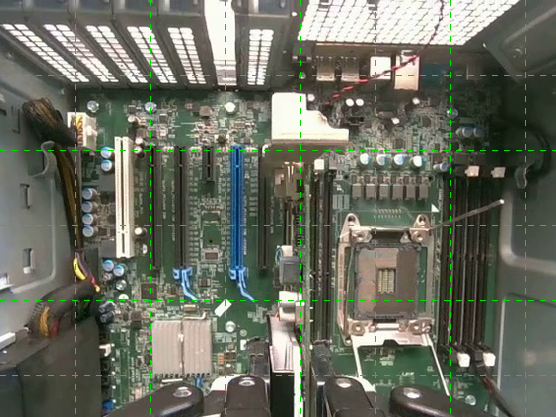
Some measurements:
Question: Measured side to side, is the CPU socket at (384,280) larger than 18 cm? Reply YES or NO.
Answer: NO

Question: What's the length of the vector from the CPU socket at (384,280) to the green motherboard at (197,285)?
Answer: 14.4 cm

